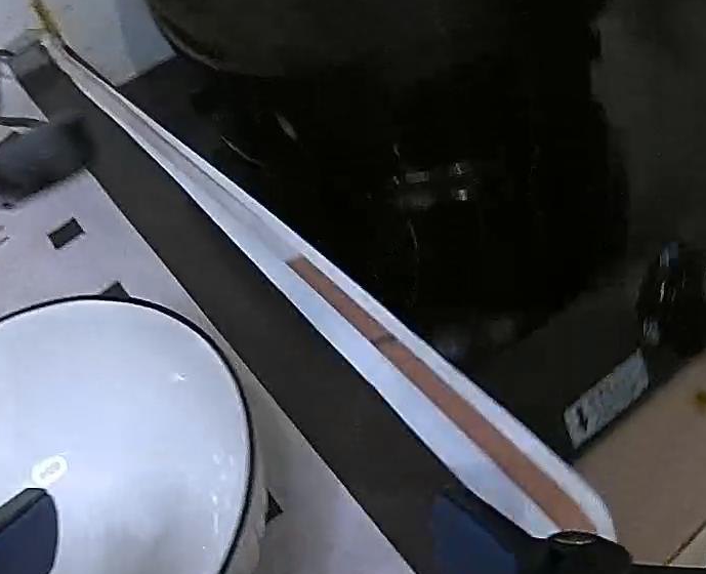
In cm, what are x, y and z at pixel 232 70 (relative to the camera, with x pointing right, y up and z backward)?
(-5.1, 9.5, -32.1)

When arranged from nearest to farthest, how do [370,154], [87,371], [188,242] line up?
1. [87,371]
2. [188,242]
3. [370,154]

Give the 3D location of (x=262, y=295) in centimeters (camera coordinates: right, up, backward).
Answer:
(-3.1, -0.3, -26.1)

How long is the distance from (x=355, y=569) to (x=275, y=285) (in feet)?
0.35

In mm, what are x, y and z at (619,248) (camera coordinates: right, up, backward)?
(116, 17, -315)

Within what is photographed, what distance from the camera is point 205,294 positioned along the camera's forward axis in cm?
26.7

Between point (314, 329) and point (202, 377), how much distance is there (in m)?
0.08

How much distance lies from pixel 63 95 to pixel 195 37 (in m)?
0.12

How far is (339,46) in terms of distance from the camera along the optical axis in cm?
29.3

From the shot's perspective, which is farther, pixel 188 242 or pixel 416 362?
pixel 188 242

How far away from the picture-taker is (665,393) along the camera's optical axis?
344 millimetres

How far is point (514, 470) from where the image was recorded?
191 millimetres

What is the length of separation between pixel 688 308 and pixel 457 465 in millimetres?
144

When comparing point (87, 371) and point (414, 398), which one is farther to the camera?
point (414, 398)

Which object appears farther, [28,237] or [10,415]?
[28,237]

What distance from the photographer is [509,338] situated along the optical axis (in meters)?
0.30

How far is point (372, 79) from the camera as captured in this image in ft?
1.00

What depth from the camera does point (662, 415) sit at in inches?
13.24

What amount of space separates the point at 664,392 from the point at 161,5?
0.971 feet

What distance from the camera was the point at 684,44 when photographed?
42.2cm

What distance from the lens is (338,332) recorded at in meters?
0.24

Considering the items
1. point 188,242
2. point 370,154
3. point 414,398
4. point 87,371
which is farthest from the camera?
point 370,154

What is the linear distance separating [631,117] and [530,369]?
6.47 inches
